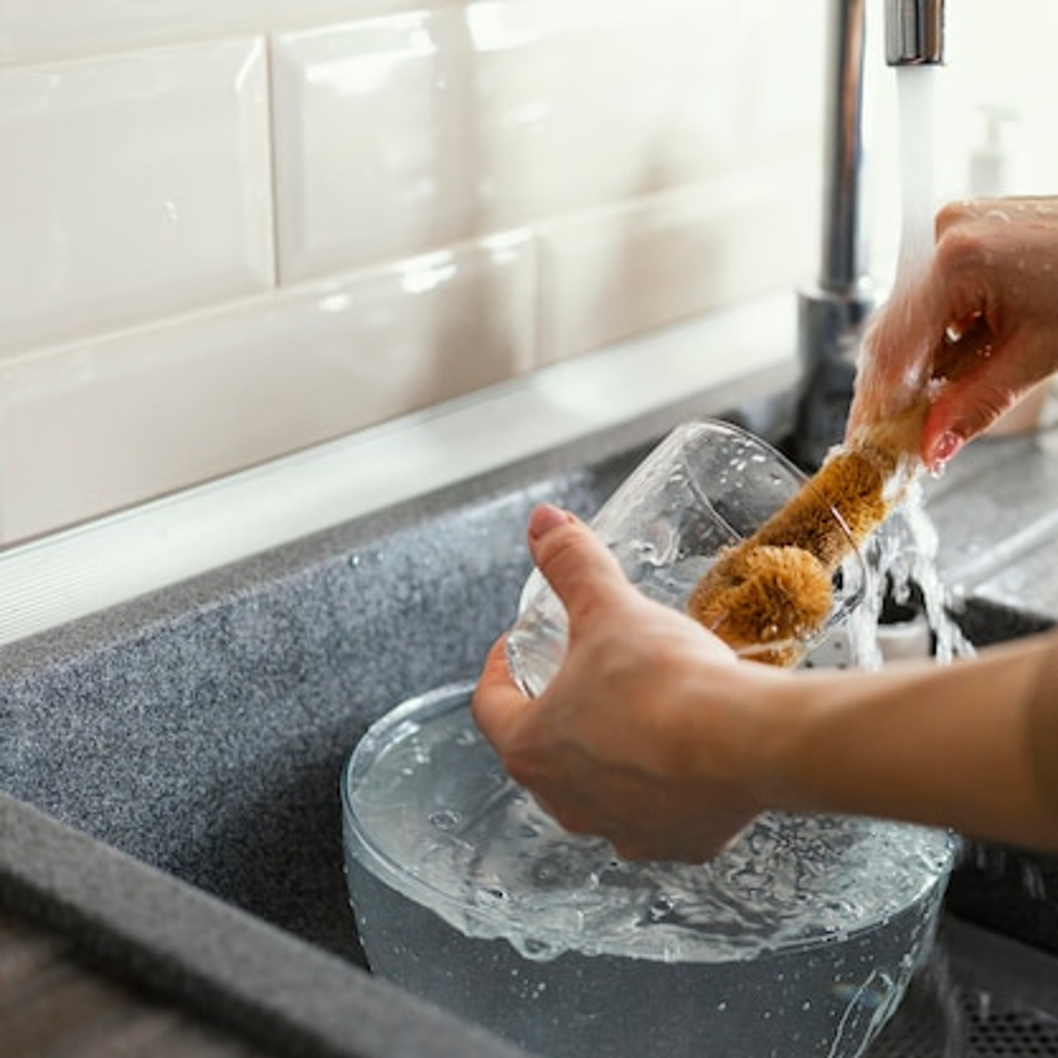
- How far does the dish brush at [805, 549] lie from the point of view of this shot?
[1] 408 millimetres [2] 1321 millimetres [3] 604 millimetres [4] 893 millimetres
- 2
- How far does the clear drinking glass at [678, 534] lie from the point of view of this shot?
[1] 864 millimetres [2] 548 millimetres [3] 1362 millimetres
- 3
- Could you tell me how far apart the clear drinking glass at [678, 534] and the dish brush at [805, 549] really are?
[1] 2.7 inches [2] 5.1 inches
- 1
